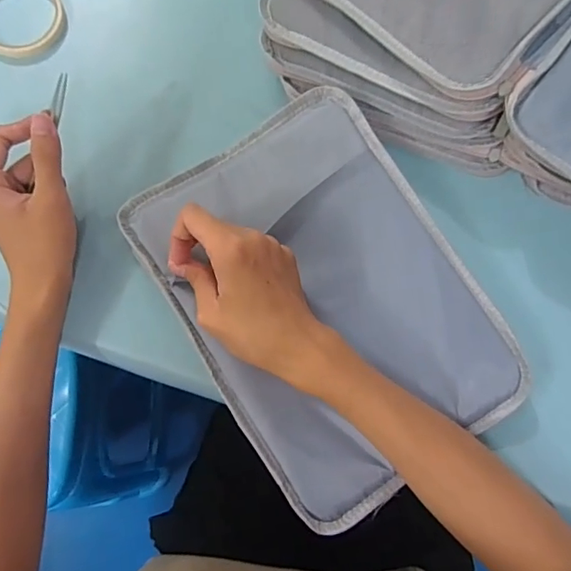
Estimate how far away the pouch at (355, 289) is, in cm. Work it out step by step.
Endpoints: (185, 170), (396, 494)
Real size: about 31.8 cm
Size in the image = sqrt((396 - 185)^2 + (494 - 170)^2) = 387 px
Focal length: about 490 px
Depth = focal length * real size / size in the image = 490 * 31.8 / 387 = 40.3 cm
